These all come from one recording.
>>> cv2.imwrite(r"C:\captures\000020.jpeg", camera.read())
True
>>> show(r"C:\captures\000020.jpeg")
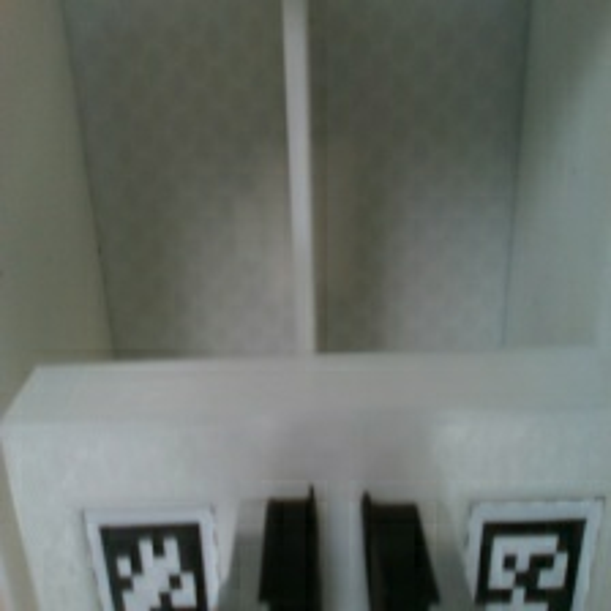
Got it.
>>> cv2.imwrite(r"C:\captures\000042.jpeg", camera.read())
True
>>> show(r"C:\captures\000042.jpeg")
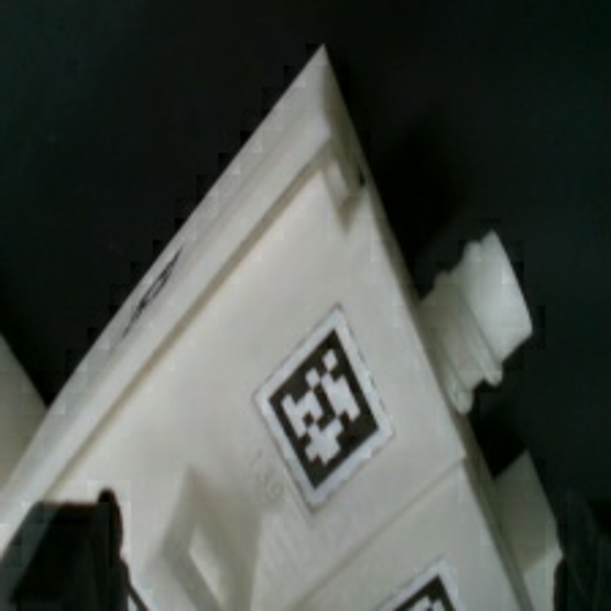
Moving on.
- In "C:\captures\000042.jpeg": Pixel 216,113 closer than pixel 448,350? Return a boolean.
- False
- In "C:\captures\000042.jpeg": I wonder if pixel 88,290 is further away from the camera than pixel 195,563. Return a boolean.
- True
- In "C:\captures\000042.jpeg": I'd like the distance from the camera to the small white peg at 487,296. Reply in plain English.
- Somewhere near 116 mm.
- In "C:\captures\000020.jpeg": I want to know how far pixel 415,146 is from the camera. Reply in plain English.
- About 121 mm.
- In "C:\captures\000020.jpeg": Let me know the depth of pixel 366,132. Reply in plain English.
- 121 mm, roughly.
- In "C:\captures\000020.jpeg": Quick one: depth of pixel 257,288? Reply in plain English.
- Somewhere near 133 mm.
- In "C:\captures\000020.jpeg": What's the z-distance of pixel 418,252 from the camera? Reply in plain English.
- Around 129 mm.
